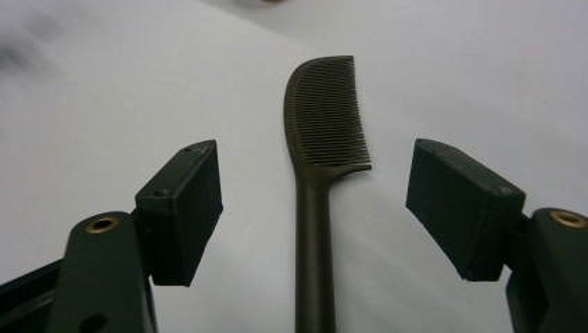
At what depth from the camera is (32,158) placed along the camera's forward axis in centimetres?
25.0

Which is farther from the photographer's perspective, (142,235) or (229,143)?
(229,143)

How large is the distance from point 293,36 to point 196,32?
0.337 ft

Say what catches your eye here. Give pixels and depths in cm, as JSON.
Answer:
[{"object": "dark plastic comb", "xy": [323, 139], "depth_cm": 19.4}]

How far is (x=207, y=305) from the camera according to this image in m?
0.160

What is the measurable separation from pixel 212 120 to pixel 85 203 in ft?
0.355

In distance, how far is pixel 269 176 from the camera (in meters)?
0.193

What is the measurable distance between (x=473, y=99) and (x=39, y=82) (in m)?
0.395

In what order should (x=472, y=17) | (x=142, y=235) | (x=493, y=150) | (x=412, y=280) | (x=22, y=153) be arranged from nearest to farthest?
(x=142, y=235)
(x=412, y=280)
(x=493, y=150)
(x=472, y=17)
(x=22, y=153)

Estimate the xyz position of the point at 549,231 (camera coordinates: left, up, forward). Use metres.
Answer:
(-0.054, -0.014, 0.063)

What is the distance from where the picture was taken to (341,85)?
220mm

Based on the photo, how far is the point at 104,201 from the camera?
0.211m

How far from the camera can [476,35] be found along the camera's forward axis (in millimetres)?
220

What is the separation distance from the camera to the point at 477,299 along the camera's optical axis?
0.136m

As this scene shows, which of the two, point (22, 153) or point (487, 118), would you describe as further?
point (22, 153)

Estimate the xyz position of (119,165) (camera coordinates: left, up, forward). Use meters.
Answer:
(0.130, 0.000, 0.226)

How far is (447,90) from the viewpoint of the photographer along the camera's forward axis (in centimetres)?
20.0

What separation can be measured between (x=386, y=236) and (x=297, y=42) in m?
0.179
